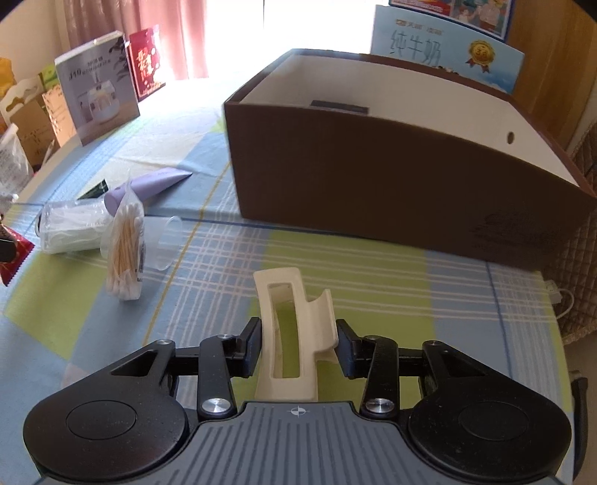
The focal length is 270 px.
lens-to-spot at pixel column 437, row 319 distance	20.6 cm
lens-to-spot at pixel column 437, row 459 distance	3.7 cm
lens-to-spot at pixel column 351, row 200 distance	22.1 cm
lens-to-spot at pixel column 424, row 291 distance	22.3 cm
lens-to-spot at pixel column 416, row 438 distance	4.4 cm
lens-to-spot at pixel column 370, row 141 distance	17.3 cm
